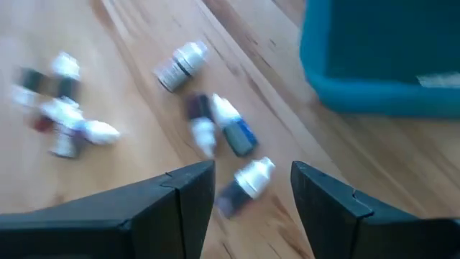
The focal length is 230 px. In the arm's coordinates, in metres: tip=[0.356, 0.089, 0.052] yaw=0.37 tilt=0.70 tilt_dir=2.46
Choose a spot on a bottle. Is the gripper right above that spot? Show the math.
Bottle: pixel (243, 191)
Where the gripper would land: (283, 174)
Offset right in the image ~ -0.024 m
Offset up in the image ~ -0.011 m
Image right, in the arm's axes = (cos(yaw), sin(yaw)) = (cos(0.37), sin(0.37)) = (0.932, 0.362)
Image up, in the arm's axes = (-sin(yaw), cos(yaw)) = (-0.362, 0.932)
Move = offset right * image right + offset up * image up = -0.024 * (0.932, 0.362) + (-0.011) * (-0.362, 0.932) = (-0.018, -0.019) m
New position = tip + move = (0.356, 0.089) + (-0.018, -0.019) = (0.338, 0.070) m
Length of the move = sqrt((-0.018)**2 + (-0.019)**2) = 0.026 m
Lined up (within 0.02 m)? 0.026 >= 0.02, so no
